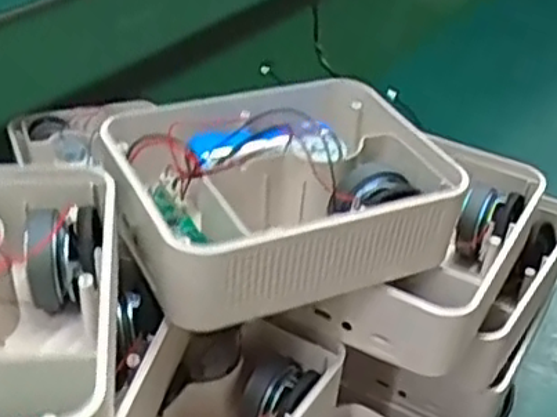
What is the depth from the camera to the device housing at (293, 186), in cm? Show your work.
Edge pixels: (133, 253), (456, 162)
Real size across the view ≈ 13.8 cm
Size in pixels = √((456 − 133)² + (253 − 162)²) = 336 px
Focal length ≈ 810 px
Depth = focal length × real size ÷ size in pixels = 810 × 13.8 ÷ 336 = 33.3 cm
